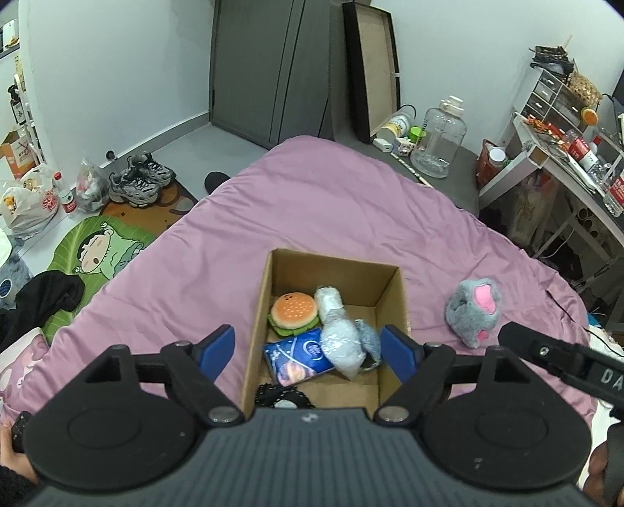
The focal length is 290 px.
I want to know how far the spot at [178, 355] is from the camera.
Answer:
Its depth is about 8.6 cm.
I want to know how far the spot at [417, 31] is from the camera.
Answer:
Its depth is about 71.4 cm.
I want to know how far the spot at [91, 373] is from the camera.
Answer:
Its depth is about 6.7 cm.
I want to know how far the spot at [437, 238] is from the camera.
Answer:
Its depth is about 51.0 cm.
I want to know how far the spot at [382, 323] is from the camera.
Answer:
Its depth is about 34.4 cm.
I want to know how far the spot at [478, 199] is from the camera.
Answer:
Its depth is about 70.1 cm.
